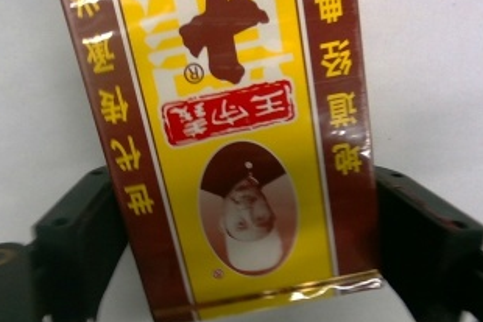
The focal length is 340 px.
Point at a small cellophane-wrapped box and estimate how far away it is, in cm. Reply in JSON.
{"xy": [220, 59], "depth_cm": 6.2}
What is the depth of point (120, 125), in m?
0.065
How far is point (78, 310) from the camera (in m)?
0.067
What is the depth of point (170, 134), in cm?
6.7
